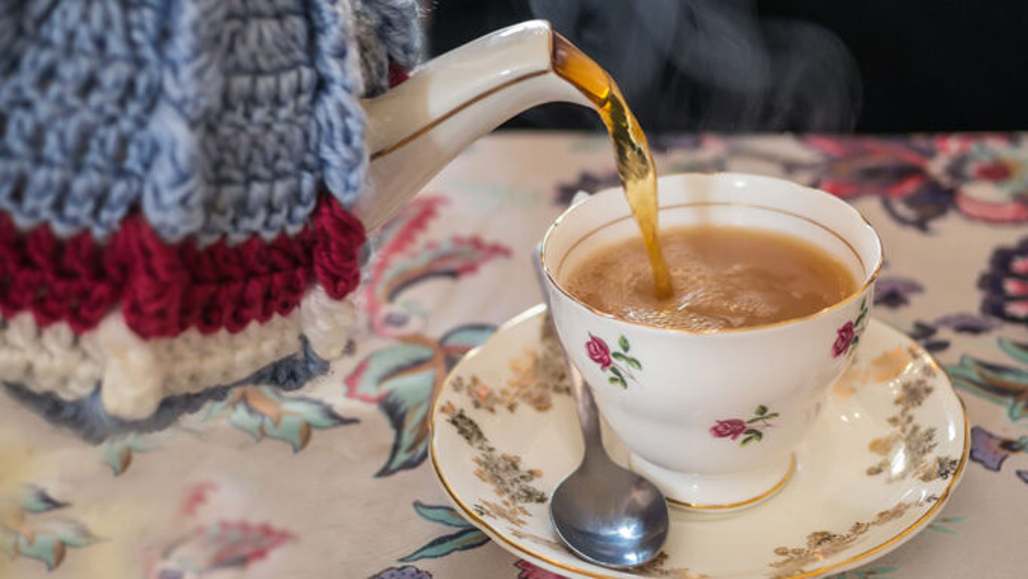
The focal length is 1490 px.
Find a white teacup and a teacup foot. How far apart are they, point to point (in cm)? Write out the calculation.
White teacup: at (724, 374), depth ≈ 36.1 cm
Teacup foot: at (715, 486), depth ≈ 38.8 cm
Difference across the image ≈ 3.1 cm
Depth difference = 38.8 − 36.1 = 2.7 cm
Total distance = √(difference across the image² + depth difference²) = √(3.1² + 2.7²) = 4.1 cm
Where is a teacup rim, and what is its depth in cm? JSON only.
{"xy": [723, 331], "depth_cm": 35.4}
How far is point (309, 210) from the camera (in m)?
0.329
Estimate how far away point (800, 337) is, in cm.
35.9
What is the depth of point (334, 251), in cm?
33.4
